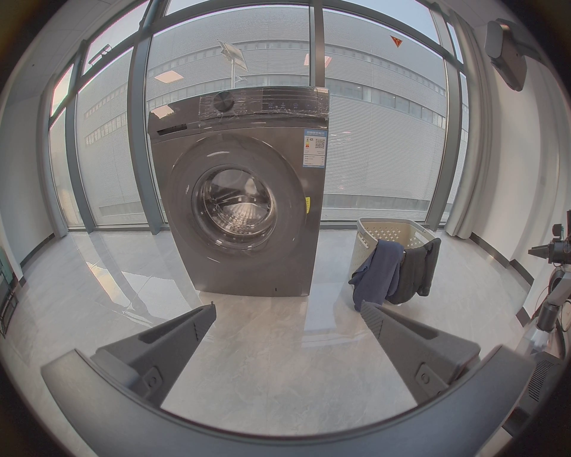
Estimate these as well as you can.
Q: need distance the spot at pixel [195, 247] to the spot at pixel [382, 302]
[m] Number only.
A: 0.841
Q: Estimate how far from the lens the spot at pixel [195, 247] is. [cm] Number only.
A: 58.0
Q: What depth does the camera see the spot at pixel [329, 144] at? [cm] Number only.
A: 110.8
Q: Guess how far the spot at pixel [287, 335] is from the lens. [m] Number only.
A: 0.558
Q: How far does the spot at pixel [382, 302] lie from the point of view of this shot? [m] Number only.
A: 0.581
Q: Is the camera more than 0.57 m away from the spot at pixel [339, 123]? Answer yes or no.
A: yes
